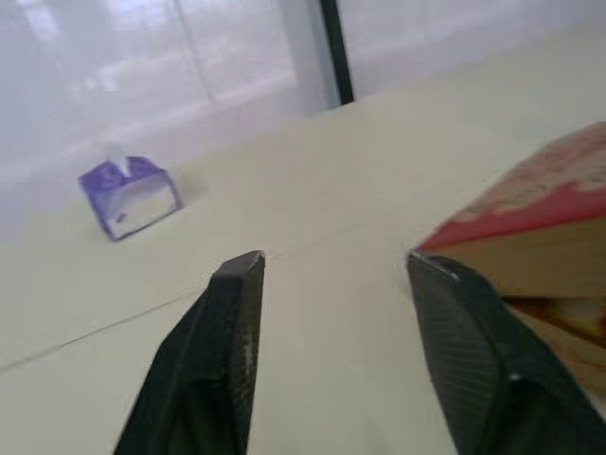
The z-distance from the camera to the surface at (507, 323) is 66 mm.
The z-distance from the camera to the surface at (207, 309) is 69 mm.
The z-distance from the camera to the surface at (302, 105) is 856 mm.
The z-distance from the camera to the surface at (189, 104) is 772 mm.
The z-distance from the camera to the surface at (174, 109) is 763 mm.
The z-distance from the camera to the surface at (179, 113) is 770 mm.
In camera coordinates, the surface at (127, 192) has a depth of 493 mm.
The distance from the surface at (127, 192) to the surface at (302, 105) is 489 mm.
